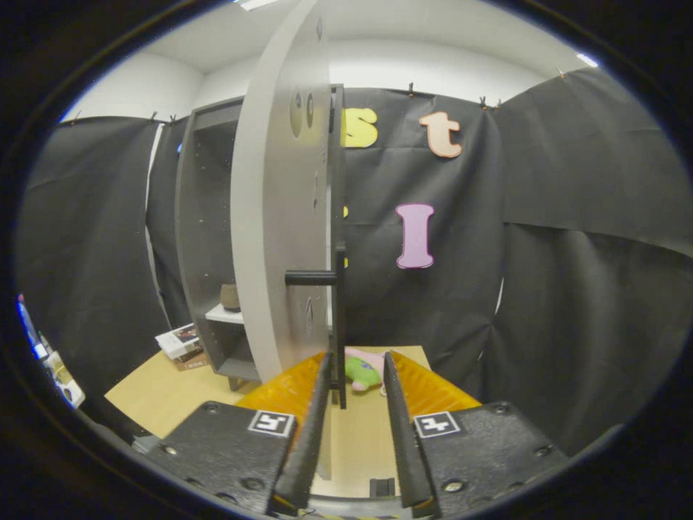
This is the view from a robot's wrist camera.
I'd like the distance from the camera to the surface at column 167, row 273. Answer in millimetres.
Close to 375 millimetres.
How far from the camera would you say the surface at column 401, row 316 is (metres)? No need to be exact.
I'd estimate 0.34 metres.
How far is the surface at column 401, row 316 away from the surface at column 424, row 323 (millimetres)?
Approximately 40 millimetres.
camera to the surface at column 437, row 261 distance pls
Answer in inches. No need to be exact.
Its depth is about 13 inches.
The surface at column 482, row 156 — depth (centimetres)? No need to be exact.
The camera is 28 centimetres from the surface at column 482, row 156.
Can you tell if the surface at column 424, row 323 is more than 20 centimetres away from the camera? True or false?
true
